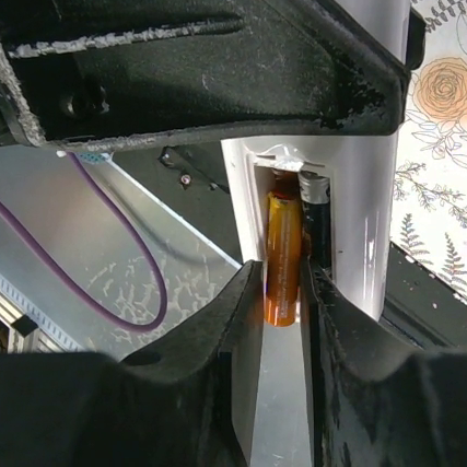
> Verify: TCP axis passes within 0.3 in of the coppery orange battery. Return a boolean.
False
